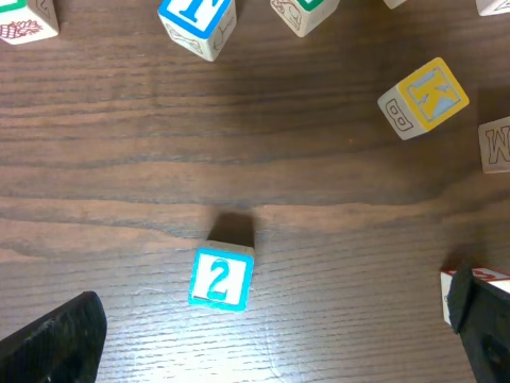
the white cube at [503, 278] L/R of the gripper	right
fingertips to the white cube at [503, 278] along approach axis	7.6 centimeters
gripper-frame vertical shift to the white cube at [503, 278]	down 4.8 centimeters
